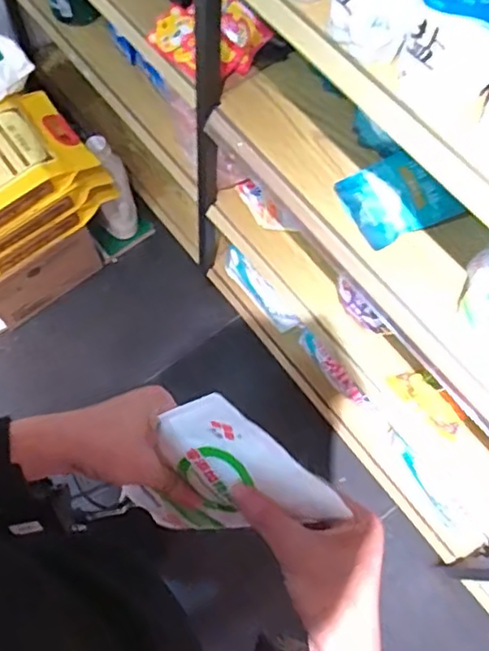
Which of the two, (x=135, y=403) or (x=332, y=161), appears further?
(x=332, y=161)

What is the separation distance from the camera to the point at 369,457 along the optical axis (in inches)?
56.12

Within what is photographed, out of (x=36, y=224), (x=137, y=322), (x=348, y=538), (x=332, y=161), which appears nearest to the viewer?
(x=348, y=538)

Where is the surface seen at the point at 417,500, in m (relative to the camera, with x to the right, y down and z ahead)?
(0.364, 0.370, 1.362)

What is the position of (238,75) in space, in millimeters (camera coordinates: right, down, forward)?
(-11, -421, 1006)

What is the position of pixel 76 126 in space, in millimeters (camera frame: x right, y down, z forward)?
(-472, -561, 1657)

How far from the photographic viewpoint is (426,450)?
4.246 ft

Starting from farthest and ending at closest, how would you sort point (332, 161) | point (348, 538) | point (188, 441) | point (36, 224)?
point (36, 224) → point (332, 161) → point (188, 441) → point (348, 538)

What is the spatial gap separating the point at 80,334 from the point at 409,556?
972 millimetres

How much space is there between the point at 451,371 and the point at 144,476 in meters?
0.657

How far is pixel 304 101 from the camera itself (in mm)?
1008

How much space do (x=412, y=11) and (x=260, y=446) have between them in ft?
1.414

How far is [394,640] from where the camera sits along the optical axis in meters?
1.432

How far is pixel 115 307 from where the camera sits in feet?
5.380

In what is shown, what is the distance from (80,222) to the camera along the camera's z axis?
1.373 meters

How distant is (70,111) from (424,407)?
3.938 ft

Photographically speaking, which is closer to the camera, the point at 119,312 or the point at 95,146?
the point at 95,146

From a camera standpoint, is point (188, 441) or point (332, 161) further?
point (332, 161)

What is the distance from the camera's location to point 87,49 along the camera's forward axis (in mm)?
1461

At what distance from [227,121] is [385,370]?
0.537m

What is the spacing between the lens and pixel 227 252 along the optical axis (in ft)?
5.007

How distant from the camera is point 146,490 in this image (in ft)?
1.725

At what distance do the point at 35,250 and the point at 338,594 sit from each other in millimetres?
1142
